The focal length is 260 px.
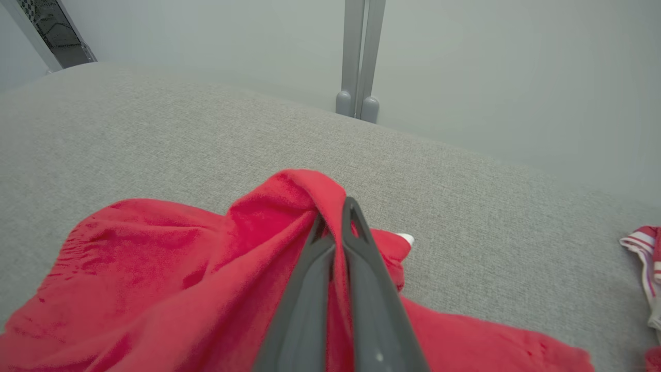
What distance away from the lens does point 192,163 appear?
0.822 feet

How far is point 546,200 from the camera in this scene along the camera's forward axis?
25.0 centimetres

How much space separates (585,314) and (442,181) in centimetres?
14.3

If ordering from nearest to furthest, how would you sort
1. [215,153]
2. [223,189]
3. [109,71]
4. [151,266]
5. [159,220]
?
[151,266] < [159,220] < [223,189] < [215,153] < [109,71]

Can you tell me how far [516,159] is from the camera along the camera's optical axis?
56.5 cm

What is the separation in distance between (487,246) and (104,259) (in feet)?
0.898

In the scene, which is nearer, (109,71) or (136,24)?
(109,71)

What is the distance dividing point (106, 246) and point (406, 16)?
0.551 m

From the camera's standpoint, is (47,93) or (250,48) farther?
(250,48)

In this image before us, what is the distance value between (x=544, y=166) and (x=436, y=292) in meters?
0.551

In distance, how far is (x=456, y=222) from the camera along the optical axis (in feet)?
0.721

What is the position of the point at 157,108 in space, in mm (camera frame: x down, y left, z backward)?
(-99, 221, -319)

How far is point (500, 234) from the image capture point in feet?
0.701

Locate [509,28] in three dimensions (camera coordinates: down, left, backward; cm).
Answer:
(-26.6, -30.1, -42.0)

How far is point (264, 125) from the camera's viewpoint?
303 millimetres

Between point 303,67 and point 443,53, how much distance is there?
31.8 cm

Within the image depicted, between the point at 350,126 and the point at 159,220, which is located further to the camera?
the point at 350,126

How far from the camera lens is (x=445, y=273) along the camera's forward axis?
0.186m

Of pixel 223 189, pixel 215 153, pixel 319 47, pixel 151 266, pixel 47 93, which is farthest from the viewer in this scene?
pixel 319 47

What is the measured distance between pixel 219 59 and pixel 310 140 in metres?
0.594

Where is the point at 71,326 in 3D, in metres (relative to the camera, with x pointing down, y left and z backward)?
(0.076, 0.141, -0.130)

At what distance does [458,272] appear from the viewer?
0.187 m

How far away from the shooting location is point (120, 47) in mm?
826
